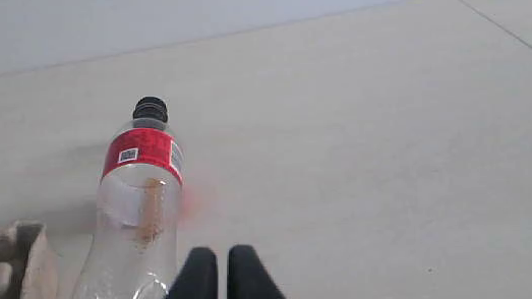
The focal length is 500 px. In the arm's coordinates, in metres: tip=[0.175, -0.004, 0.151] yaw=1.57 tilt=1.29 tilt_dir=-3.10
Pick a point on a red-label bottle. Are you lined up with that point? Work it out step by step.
Red-label bottle: pixel (133, 220)
Where the gripper would land, going straight down: below the picture
Error right in the picture ≈ -0.087 m
Error up in the picture ≈ 0.186 m
Picture right, in the arm's axes = (cos(yaw), sin(yaw)) = (cos(1.57), sin(1.57)) = (0.001, 1.000)
Picture up, in the arm's axes = (-sin(yaw), cos(yaw)) = (-1.000, 0.001)
Move = error right · picture right + error up · picture up = -0.087 · (0.001, 1.000) + 0.186 · (-1.000, 0.001) = (-0.186, -0.087) m
Goal = tip + move = (0.175, -0.004) + (-0.186, -0.087) = (-0.011, -0.091) m
Length of the move = √((-0.186)² + (-0.087)²) = 0.205 m
Lined up (within 0.02 m)? 0.205 ≥ 0.02, so no
